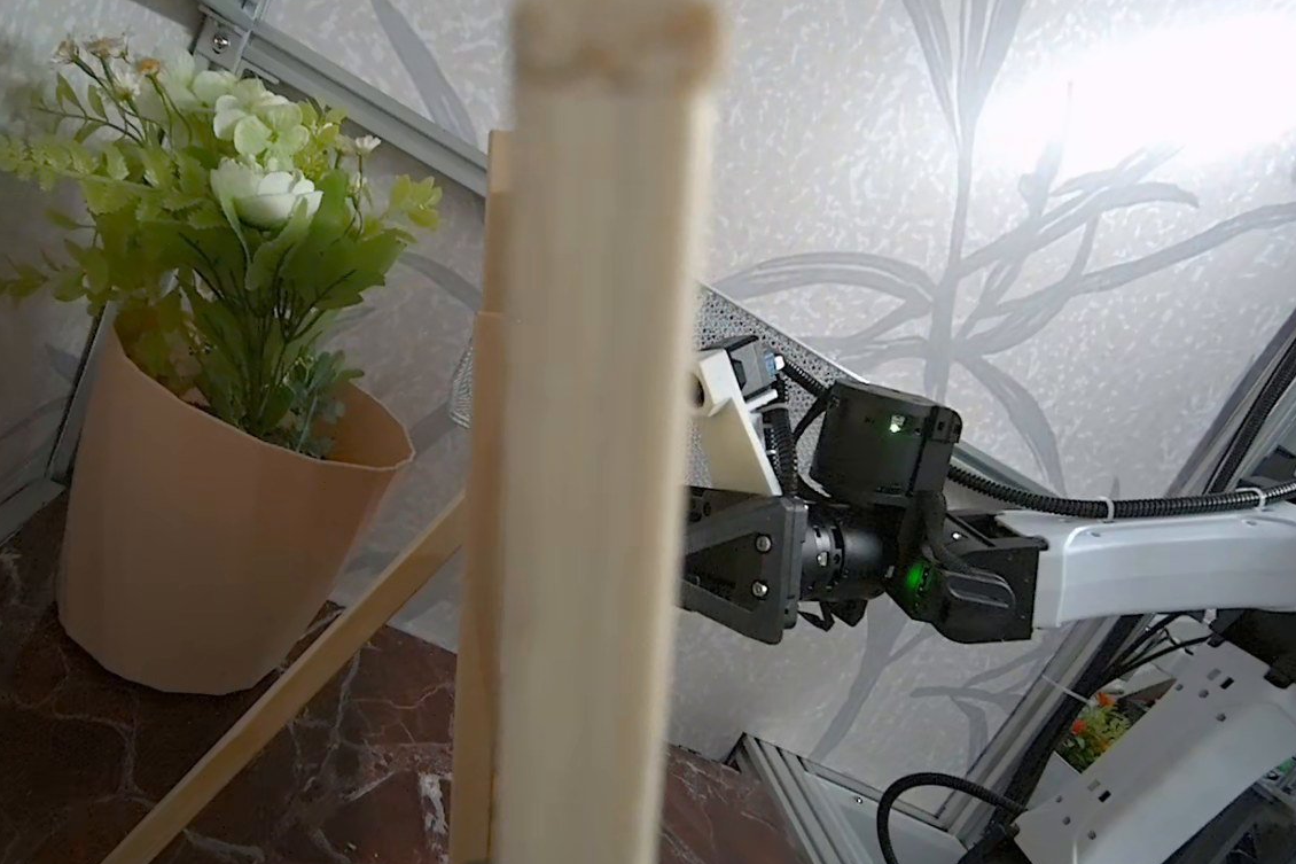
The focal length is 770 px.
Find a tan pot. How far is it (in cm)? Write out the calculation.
Pixel: (213, 528)
Edges: (67, 510), (351, 552)
Span in pixels = √((351 − 67)² + (552 − 510)²) = 287 px
True span ≈ 16.7 cm
Depth = focal length × true span ÷ span in pixels = 770 × 16.7 ÷ 287 = 44.8 cm
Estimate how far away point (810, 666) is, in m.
0.856
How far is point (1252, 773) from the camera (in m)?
0.502
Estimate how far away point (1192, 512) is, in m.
0.484
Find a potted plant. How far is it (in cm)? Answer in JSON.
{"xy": [243, 456], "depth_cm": 41.9}
